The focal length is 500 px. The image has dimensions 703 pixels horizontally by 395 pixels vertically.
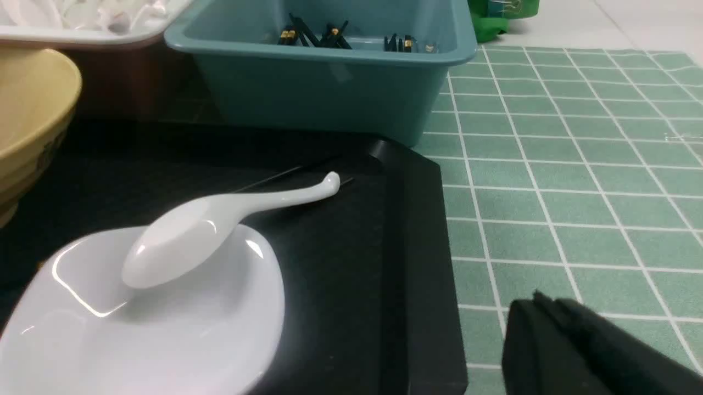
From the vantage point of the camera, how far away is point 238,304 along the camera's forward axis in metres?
0.259

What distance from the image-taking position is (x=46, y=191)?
35.9cm

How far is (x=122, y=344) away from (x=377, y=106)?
24.1 cm

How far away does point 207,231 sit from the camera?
0.263 metres

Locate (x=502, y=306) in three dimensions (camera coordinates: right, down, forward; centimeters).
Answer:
(7.9, 5.7, 28.3)

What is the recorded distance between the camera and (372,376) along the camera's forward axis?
23.7 cm

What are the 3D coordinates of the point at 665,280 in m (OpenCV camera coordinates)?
(0.182, 0.044, 0.301)

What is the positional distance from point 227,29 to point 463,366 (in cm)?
37.0

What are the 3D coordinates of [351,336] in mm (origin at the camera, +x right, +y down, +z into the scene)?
(-5, 67, 256)

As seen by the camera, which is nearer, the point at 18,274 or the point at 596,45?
the point at 18,274

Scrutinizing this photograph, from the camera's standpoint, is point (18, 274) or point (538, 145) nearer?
point (18, 274)

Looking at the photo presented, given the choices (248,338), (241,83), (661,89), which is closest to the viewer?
(248,338)

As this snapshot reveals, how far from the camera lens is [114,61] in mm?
385

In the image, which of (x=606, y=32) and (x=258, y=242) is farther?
(x=606, y=32)

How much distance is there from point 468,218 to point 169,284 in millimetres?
198

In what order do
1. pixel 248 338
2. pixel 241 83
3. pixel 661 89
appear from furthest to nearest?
pixel 661 89 → pixel 241 83 → pixel 248 338

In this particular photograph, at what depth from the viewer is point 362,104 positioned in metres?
0.387

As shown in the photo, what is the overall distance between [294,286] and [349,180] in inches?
4.44

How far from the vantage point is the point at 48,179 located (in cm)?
37.2

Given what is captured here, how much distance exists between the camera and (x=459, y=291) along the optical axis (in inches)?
11.45

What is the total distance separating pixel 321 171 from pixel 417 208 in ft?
0.309

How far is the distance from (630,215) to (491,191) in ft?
0.313

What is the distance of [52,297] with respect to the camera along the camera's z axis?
0.809ft
